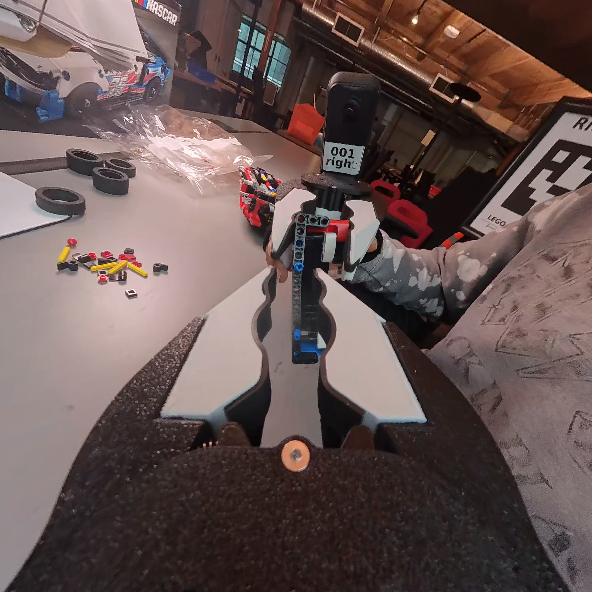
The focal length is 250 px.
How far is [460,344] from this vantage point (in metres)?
0.289

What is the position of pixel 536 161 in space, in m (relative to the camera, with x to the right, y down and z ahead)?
(0.530, -0.296, 0.547)

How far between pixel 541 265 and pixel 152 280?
0.416 meters

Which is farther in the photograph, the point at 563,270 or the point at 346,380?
the point at 563,270

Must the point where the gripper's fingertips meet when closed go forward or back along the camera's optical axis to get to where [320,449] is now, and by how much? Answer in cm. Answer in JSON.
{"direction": "back", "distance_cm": 10.0}

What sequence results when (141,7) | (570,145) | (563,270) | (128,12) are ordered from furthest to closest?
(570,145)
(141,7)
(128,12)
(563,270)

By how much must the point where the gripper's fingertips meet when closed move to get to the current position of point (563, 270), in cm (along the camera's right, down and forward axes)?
(25.8, -1.0, 8.7)

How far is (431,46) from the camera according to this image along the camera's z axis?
4.841m

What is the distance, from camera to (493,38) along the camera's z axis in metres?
3.917

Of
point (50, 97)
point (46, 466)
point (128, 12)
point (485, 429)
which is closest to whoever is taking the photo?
point (485, 429)

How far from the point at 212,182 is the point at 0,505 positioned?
1.696 feet

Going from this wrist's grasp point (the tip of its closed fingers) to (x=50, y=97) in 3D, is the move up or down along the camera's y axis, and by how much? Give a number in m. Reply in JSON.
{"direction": "up", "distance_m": 0.305}

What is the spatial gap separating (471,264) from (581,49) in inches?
185.15

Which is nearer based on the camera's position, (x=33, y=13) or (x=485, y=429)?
(x=485, y=429)

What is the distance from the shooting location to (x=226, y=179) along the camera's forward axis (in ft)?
1.810

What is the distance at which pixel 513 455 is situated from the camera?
189 mm

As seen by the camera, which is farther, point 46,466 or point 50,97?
point 50,97

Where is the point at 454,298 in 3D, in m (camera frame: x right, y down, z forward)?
(0.243, 0.004, 0.382)

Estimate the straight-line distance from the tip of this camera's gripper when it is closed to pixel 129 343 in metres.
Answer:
0.160

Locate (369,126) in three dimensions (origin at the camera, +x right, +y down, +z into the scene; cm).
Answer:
(6.7, -15.3, 22.4)

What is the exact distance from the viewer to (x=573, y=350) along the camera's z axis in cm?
19.3

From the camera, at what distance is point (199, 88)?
3.271 metres

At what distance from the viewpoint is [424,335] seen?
40.2 centimetres

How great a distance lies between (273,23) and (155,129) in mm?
6338

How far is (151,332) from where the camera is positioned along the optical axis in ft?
0.739

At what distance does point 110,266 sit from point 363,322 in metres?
0.276

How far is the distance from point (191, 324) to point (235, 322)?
0.054 feet
